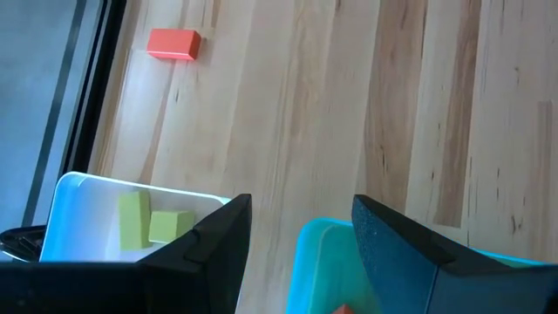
range to point (439, 190) - 243 mm.
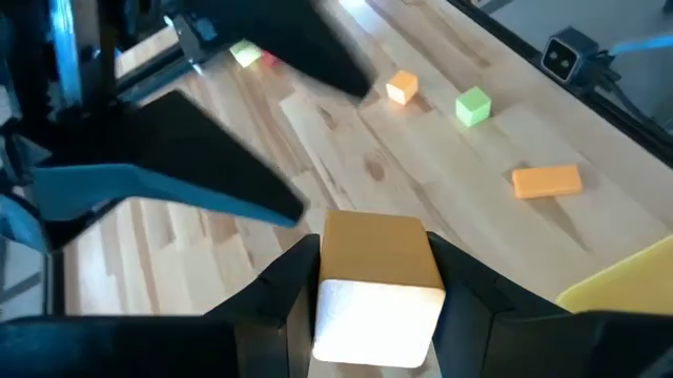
range to point (287, 29) - 72 mm.
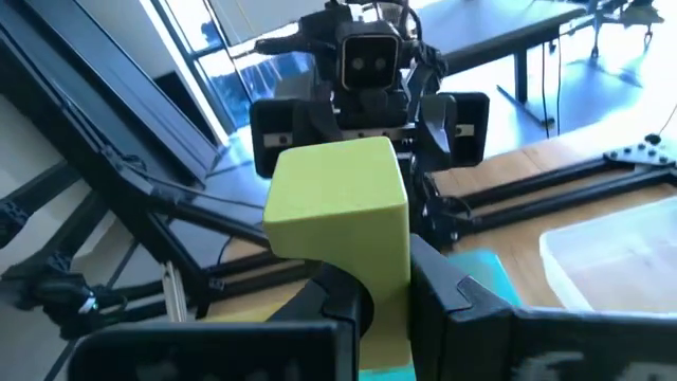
range to point (47, 267) - 551 mm.
